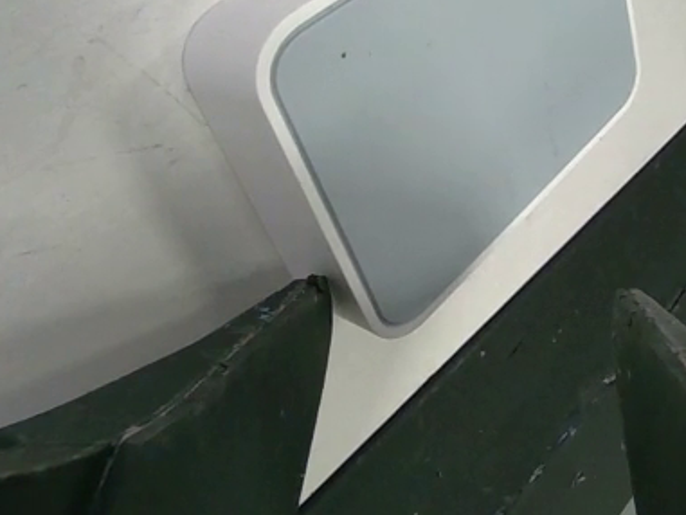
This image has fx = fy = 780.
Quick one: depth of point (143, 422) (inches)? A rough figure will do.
3
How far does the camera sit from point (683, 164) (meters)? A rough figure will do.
0.27
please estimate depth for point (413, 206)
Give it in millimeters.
150
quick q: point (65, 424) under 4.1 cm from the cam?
No.
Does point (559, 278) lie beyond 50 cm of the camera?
No.
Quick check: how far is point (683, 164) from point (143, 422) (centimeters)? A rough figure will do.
24
